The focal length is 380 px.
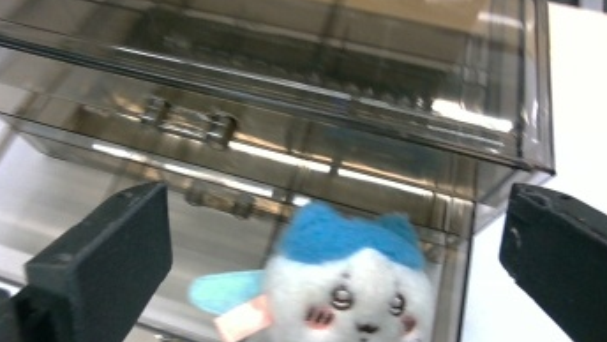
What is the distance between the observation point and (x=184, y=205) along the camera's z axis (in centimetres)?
21.4

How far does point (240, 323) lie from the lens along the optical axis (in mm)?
126

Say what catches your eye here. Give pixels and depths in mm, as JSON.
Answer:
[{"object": "open bottom drawer", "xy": [449, 334], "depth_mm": 135}, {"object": "plush toy", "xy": [343, 302], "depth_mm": 122}]

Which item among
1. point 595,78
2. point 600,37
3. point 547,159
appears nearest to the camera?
point 547,159

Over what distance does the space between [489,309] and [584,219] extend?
13.6cm

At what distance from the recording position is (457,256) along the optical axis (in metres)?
0.149

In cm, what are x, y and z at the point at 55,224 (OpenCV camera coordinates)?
(-13.6, 2.9, 20.7)

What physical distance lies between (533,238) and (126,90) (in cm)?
13.3

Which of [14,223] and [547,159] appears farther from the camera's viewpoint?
[14,223]

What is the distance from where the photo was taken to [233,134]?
13.6 centimetres

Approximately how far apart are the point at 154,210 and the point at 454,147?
8.3cm

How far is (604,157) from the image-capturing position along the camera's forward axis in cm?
23.1

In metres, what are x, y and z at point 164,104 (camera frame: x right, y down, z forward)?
(-0.049, -0.023, 0.136)

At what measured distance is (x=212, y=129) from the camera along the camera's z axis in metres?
0.133

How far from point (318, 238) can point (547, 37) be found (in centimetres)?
10.6

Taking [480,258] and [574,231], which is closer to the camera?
[574,231]

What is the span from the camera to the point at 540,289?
0.082 m

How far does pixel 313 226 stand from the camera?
0.132 metres
